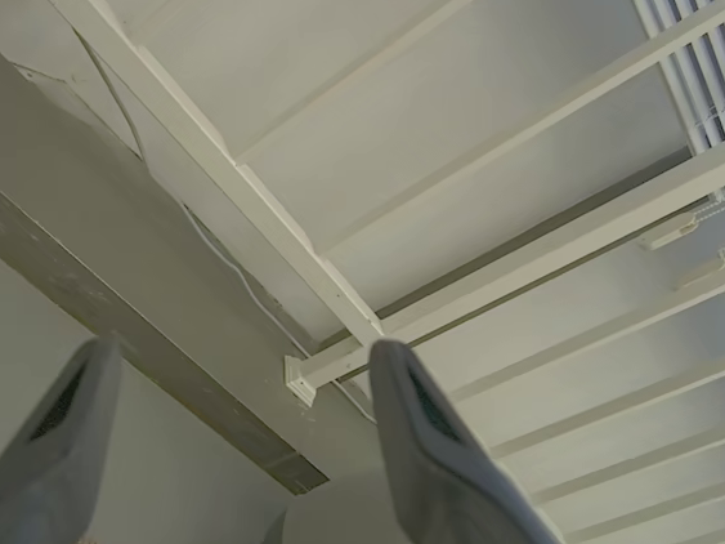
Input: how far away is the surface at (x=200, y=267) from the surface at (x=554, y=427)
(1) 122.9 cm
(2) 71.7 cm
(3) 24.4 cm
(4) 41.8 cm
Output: (2) 71.7 cm
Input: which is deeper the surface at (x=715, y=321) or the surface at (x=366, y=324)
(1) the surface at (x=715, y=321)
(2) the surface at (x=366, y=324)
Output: (1) the surface at (x=715, y=321)
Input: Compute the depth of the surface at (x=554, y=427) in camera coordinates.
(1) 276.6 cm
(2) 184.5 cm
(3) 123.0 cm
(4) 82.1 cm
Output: (3) 123.0 cm
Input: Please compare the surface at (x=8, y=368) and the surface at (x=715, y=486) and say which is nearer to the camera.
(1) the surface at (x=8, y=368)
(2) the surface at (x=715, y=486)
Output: (1) the surface at (x=8, y=368)
